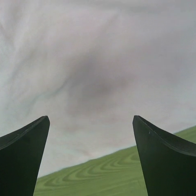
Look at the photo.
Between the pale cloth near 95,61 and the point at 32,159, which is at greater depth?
It's the pale cloth near 95,61.
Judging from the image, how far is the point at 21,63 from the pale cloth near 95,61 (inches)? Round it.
I'd say 3 in.
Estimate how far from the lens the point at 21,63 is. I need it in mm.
That's 180 mm.
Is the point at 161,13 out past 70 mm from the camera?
yes
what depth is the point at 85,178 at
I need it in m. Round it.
The point at 85,178 sits about 0.24 m away.
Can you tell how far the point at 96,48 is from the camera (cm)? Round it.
It's roughly 18 cm from the lens.
